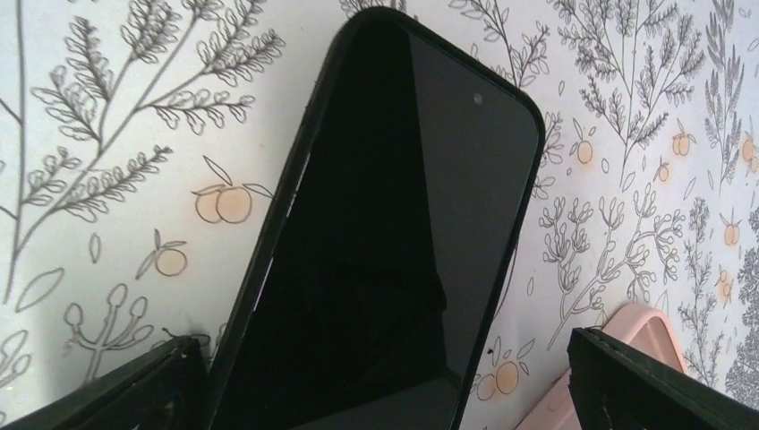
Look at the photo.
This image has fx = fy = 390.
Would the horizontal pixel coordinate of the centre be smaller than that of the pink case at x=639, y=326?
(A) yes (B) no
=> (A) yes
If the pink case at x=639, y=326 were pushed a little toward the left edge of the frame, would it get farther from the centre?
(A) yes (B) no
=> (B) no
